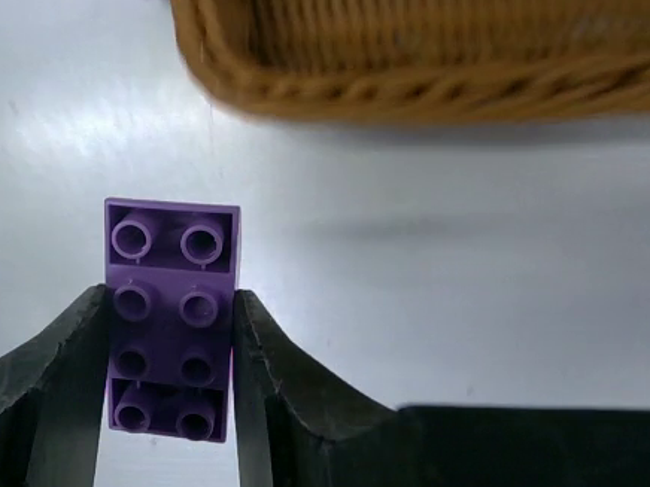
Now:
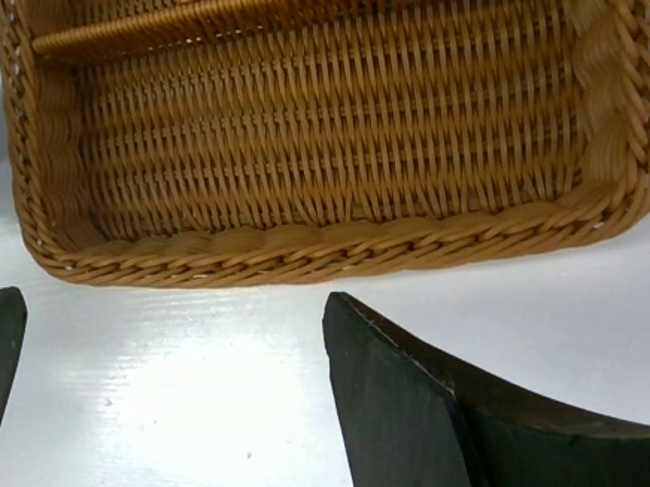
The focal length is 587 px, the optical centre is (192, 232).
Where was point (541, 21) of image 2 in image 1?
out of view
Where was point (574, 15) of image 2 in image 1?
out of view
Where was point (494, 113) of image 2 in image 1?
out of view
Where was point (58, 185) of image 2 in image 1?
out of view
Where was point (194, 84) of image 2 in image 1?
out of view
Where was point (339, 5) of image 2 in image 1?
out of view
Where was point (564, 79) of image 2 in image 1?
out of view
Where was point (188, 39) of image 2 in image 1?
out of view
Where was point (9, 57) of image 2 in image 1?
out of view
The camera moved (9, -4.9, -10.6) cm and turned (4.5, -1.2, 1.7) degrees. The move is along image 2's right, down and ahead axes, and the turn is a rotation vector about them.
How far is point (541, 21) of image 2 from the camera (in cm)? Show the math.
In image 1: out of view, so can't triangulate
Depth by eye ≈ 27.9 cm
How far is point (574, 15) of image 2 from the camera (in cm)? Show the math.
In image 1: out of view, so can't triangulate
Depth by eye ≈ 26.8 cm
